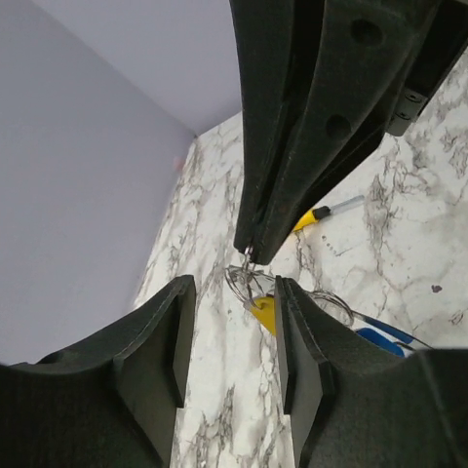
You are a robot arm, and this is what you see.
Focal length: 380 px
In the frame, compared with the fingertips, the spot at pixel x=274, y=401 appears lower.
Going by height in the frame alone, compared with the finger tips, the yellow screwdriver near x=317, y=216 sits higher.
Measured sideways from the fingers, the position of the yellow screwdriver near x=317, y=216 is 9.0 centimeters right.
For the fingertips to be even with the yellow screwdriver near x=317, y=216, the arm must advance 25.0 centimeters.
